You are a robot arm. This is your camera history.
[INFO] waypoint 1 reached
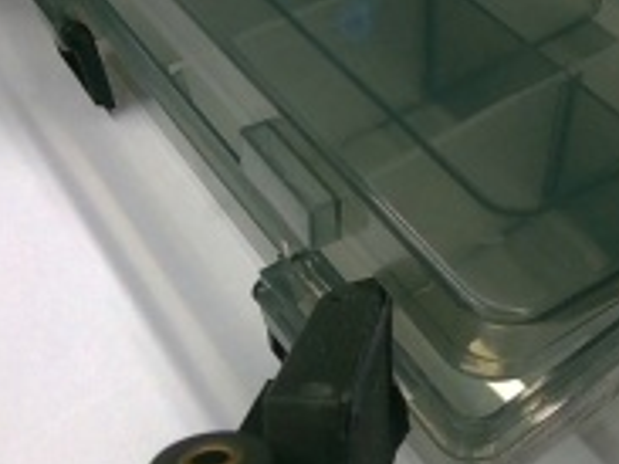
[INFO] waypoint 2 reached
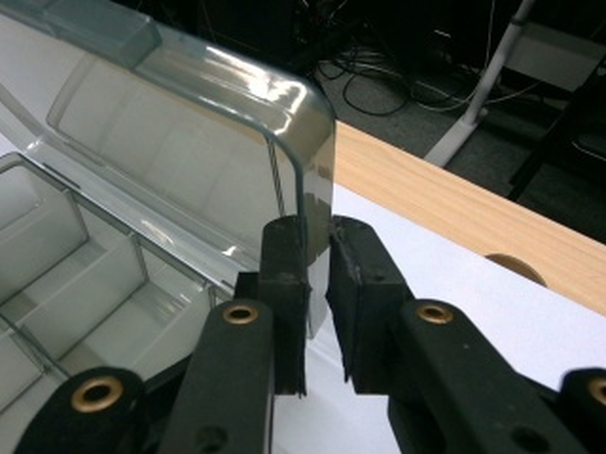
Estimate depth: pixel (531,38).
The depth of pixel (531,38) is 127.2 centimetres.

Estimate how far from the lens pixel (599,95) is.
Judging by eye, pixel (599,95) is 90.7 centimetres from the camera.

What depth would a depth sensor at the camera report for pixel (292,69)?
Pixel (292,69) sits 152.6 centimetres from the camera.

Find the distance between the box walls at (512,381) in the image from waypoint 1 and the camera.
The depth of the box walls at (512,381) in the image from waypoint 1 is 8.4 centimetres.

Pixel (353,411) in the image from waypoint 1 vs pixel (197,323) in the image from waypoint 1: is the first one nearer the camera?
yes

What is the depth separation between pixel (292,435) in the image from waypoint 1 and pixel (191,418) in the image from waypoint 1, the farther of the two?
The distance from the camera to pixel (191,418) in the image from waypoint 1 exceeds that to pixel (292,435) in the image from waypoint 1 by 8.2 centimetres.

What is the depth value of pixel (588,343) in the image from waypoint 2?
In camera coordinates, pixel (588,343) in the image from waypoint 2 has a depth of 23.7 centimetres.

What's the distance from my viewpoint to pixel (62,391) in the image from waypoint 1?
Pixel (62,391) in the image from waypoint 1 is at a depth of 16.2 centimetres.

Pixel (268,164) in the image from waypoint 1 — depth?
The camera sees pixel (268,164) in the image from waypoint 1 at a depth of 10.5 centimetres.

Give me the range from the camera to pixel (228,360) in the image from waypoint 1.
Measured from the camera, pixel (228,360) in the image from waypoint 1 is 16.0 centimetres away.

